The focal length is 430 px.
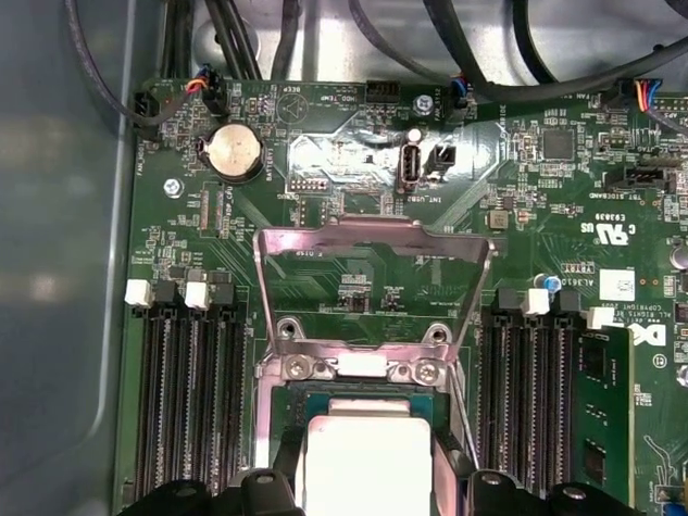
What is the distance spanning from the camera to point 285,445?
13.5cm

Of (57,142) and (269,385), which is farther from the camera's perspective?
(269,385)

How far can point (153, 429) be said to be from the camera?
6.11 inches

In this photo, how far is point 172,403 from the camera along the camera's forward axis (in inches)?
6.14

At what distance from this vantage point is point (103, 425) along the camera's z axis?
15.2cm

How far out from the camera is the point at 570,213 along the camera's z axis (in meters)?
0.162

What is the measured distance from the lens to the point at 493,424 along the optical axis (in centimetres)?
15.4

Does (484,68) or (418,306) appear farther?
(484,68)

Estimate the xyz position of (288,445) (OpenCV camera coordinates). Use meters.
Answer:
(-0.018, 0.060, 0.135)

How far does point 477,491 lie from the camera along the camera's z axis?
0.318 ft

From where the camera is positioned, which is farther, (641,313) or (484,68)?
(484,68)

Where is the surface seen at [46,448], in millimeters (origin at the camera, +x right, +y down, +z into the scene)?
(-89, 57, 126)

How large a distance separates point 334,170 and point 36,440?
128mm

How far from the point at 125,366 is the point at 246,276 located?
0.182 feet

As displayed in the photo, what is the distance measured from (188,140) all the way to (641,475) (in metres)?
0.210

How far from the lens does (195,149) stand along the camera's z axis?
0.535 ft

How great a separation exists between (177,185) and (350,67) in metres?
0.087

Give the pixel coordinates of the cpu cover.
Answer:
(375,242)
